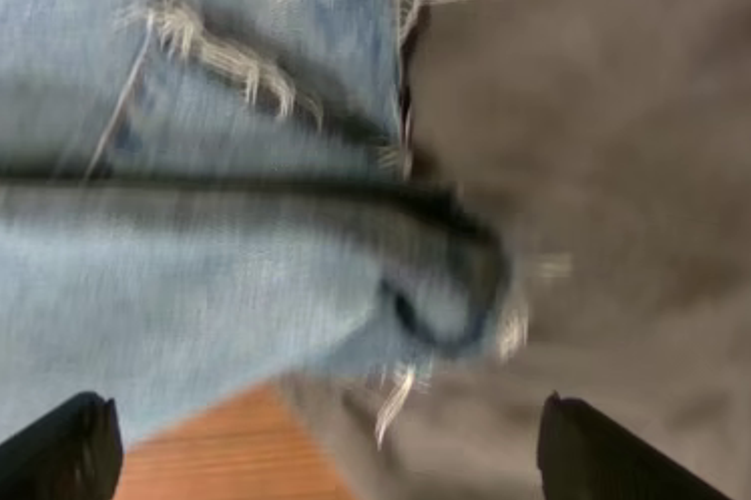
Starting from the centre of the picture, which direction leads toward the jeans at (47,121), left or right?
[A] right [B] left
B
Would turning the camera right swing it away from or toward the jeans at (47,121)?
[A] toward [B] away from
B
